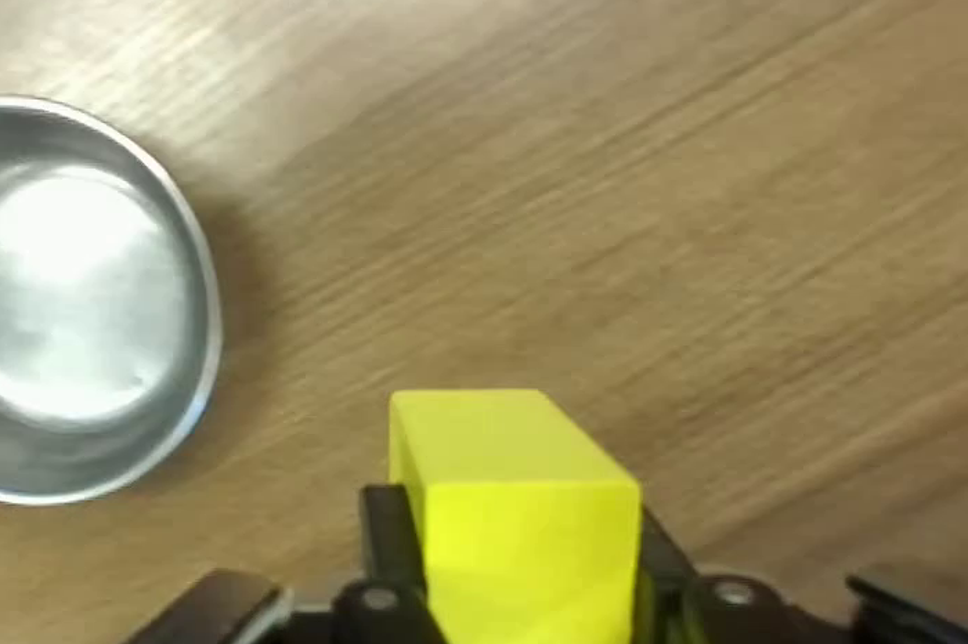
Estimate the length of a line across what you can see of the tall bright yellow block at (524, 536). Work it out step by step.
Physical size ≈ 3.1 cm
Opposite edges: (419, 536), (640, 536)
Size in pixels = 640 - 419 = 221 px
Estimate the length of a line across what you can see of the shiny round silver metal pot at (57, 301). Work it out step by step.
Physical size ≈ 11.9 cm
Opposite edges: (23, 98), (23, 505)
Size in pixels = 505 - 98 = 407 px
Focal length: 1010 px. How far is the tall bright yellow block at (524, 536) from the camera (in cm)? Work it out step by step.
Distance from the camera = focal length · physical size / size in pixels = 1010 · 3.1 / 221 = 14.2 cm
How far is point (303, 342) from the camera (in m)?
0.342
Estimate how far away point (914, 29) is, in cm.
30.4
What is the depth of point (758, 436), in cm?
34.0
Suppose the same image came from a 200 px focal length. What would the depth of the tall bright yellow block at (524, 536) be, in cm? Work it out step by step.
Distance from the camera = focal length · physical size / size in pixels = 200 · 3.1 / 221 = 2.8 cm
